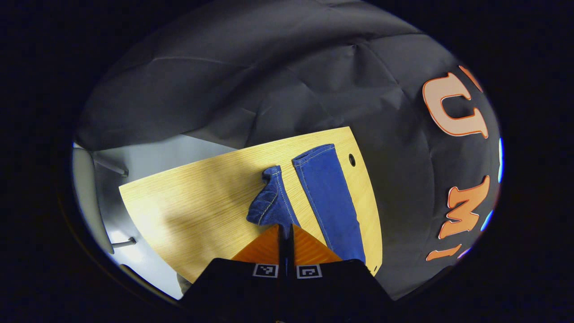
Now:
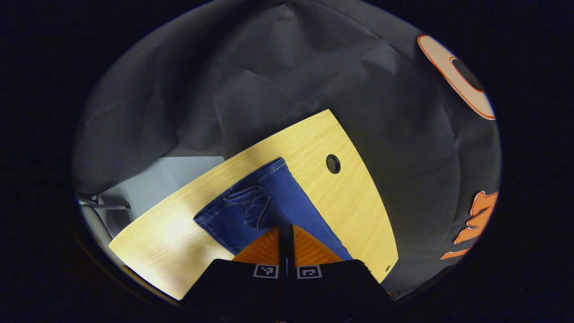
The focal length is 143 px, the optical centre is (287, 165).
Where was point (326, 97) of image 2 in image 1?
[350, 118]
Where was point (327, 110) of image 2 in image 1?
[348, 127]
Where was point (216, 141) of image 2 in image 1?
[239, 134]
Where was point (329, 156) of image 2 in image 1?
[350, 154]
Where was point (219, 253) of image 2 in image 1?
[297, 196]
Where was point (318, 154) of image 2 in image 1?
[344, 151]
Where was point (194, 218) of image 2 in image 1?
[288, 162]
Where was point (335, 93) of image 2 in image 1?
[356, 116]
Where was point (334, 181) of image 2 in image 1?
[353, 170]
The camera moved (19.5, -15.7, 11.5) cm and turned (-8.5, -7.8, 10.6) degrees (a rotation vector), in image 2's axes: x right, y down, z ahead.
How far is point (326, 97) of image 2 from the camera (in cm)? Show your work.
Match in image 1: (350, 118)
Lens distortion: too large to triangulate
Estimated depth ≈ 39.7 cm
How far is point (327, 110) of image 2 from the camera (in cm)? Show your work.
Match in image 1: (348, 127)
Lens distortion: too large to triangulate
Estimated depth ≈ 45.3 cm
